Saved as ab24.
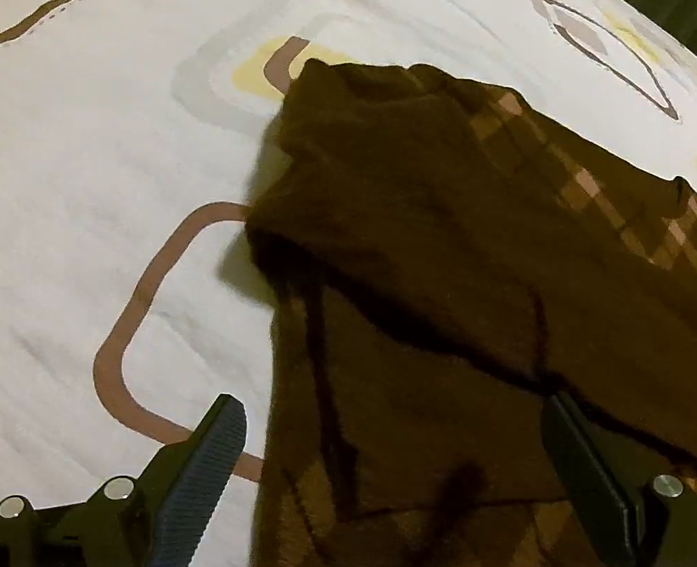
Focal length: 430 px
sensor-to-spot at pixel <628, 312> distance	172 millimeters
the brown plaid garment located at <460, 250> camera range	161 millimeters
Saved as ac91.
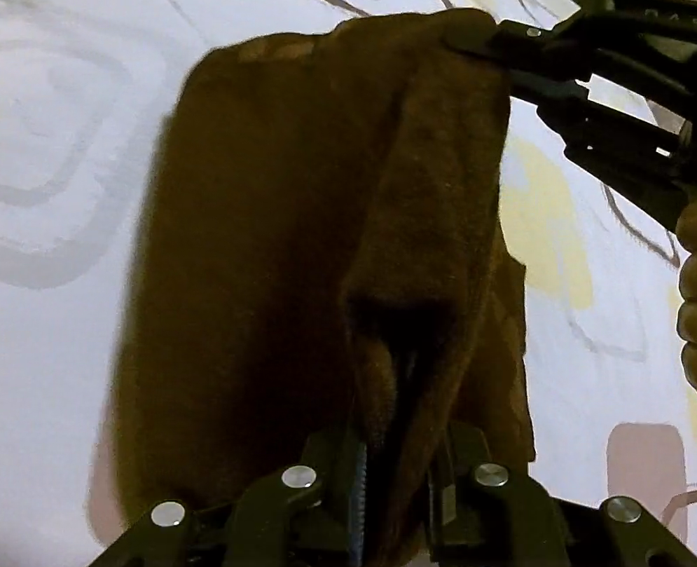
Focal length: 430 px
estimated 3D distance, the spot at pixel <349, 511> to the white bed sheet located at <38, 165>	270 millimeters
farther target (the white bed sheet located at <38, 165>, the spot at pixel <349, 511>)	the white bed sheet located at <38, 165>
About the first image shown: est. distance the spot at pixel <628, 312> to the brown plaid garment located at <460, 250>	93 millimeters
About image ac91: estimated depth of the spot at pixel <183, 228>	224 millimeters
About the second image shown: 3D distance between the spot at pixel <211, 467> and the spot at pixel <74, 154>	207 millimeters
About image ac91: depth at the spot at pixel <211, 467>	182 millimeters
